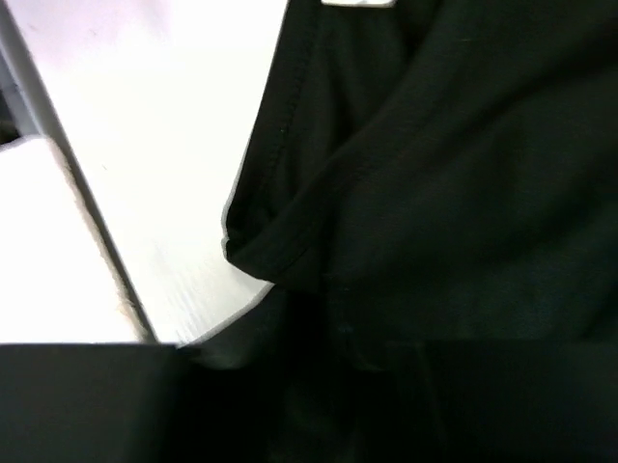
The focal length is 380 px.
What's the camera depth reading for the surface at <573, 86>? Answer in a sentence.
From the lens, the surface at <573, 86> is about 137 millimeters away.

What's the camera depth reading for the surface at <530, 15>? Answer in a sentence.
From the lens, the surface at <530, 15> is about 133 millimeters away.

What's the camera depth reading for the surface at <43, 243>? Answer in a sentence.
From the lens, the surface at <43, 243> is about 163 millimeters away.

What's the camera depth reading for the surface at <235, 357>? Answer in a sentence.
From the lens, the surface at <235, 357> is about 69 millimeters away.

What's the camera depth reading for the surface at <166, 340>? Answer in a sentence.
From the lens, the surface at <166, 340> is about 168 millimeters away.

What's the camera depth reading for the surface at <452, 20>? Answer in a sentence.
From the lens, the surface at <452, 20> is about 135 millimeters away.

